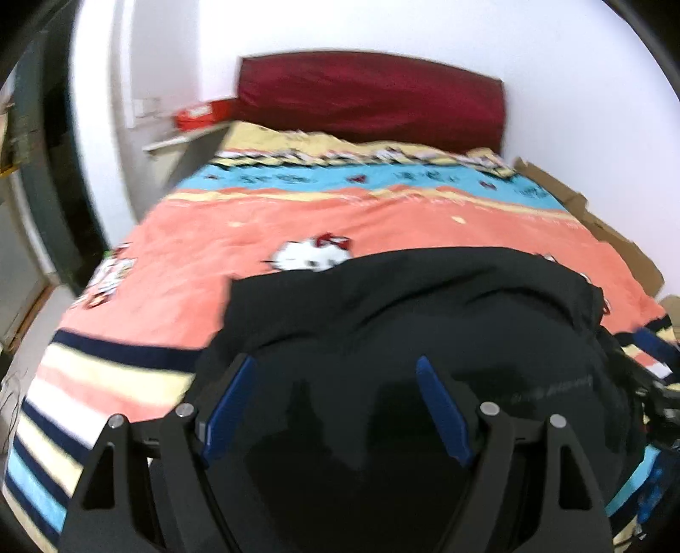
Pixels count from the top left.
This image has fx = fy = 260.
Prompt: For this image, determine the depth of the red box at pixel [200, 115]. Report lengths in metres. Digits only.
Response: 0.92

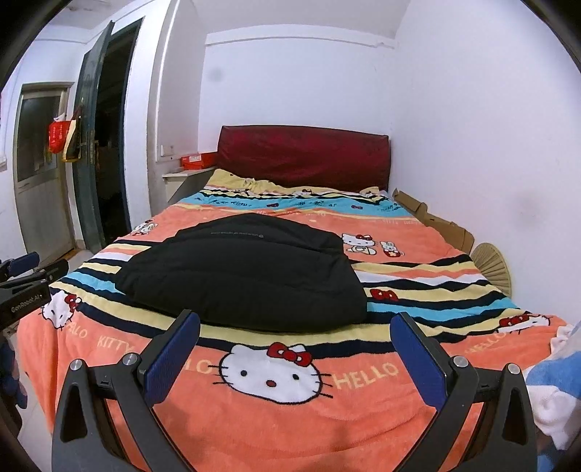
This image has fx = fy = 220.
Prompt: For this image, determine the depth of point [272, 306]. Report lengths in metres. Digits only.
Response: 0.37

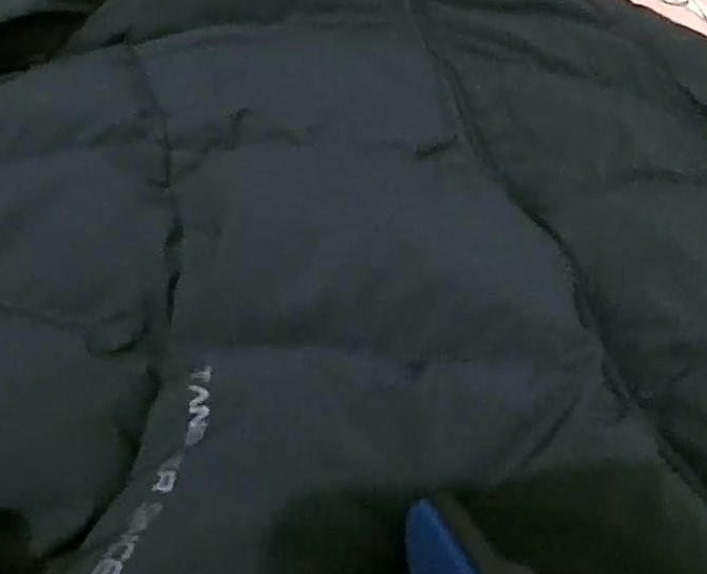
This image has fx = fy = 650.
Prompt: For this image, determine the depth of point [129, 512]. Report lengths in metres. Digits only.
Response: 0.11

